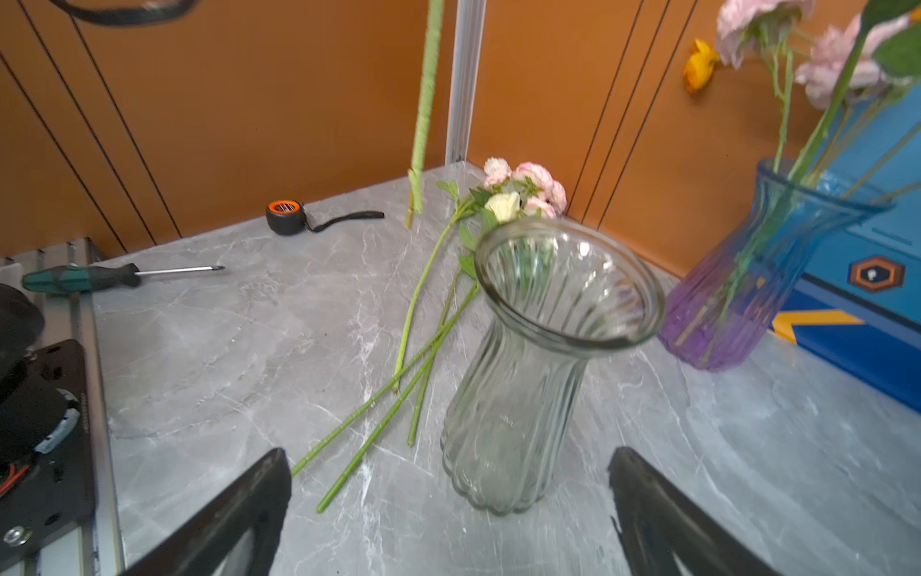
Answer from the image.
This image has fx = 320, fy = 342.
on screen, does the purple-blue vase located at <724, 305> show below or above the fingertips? above
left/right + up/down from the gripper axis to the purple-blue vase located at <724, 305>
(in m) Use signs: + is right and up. 0.319, -0.104
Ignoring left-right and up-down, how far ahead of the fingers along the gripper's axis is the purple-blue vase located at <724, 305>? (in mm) 252
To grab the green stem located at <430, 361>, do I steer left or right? left
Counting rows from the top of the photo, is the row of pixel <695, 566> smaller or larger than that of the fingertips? larger
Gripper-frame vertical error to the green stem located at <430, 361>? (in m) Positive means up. -0.161
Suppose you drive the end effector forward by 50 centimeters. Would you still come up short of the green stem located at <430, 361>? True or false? false
